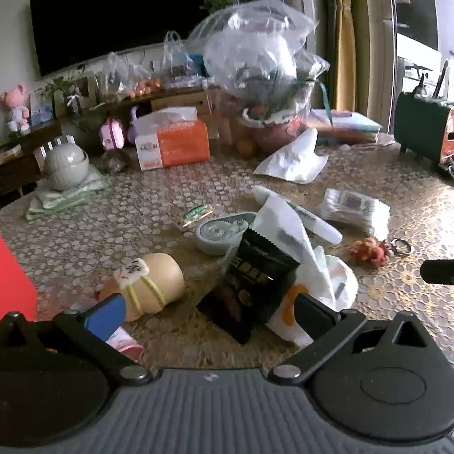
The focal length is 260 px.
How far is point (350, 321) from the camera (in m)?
0.083
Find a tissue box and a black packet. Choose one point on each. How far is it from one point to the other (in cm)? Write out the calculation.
Tissue box: at (181, 142), depth: about 43.9 cm
Black packet: at (256, 281), depth: about 19.3 cm
Gap across the image: about 21.3 cm
Depth gap = 43.9 - 19.3 = 24.6 cm
Total distance = sqrt(gap across the image^2 + depth gap^2) = sqrt(21.3^2 + 24.6^2) = 32.5 cm
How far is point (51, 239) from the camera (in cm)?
32.9
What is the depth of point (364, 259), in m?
0.234
